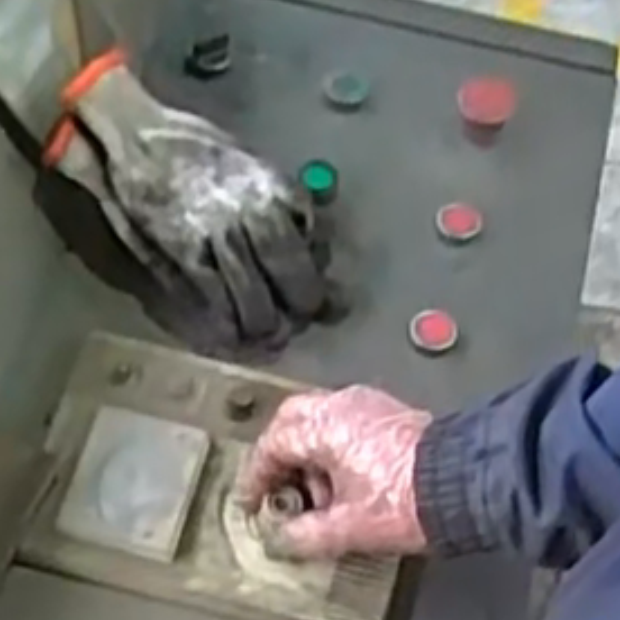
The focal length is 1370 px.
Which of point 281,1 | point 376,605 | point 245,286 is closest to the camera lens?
point 376,605

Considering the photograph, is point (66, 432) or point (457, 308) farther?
point (457, 308)

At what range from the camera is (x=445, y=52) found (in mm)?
998

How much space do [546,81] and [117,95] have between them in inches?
12.05

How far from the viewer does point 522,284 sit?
0.890 metres

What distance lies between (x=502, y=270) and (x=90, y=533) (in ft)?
1.055

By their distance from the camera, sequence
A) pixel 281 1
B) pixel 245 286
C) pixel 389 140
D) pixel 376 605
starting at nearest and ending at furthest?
pixel 376 605 → pixel 245 286 → pixel 389 140 → pixel 281 1

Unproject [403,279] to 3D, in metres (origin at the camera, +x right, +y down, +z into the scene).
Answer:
(0.061, -0.020, 0.900)

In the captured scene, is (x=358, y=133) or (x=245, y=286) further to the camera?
(x=358, y=133)

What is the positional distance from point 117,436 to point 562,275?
1.011ft

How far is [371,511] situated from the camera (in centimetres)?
70.4

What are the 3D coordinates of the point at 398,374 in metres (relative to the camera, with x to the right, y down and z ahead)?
(0.056, 0.040, 0.857)

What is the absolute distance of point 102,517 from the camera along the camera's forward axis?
760mm

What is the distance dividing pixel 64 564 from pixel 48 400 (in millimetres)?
112

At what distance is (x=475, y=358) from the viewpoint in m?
0.866

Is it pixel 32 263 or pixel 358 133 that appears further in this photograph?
pixel 358 133

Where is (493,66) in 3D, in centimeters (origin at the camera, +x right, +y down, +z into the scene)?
(13.2, -17.4, 99.3)

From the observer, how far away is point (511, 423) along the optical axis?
660mm

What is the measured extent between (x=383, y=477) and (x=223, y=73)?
0.393 meters

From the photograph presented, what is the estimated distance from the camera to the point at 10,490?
0.793 meters

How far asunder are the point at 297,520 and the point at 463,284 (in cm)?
22.3

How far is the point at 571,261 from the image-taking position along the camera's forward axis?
0.899 meters

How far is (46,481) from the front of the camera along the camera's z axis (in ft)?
2.516
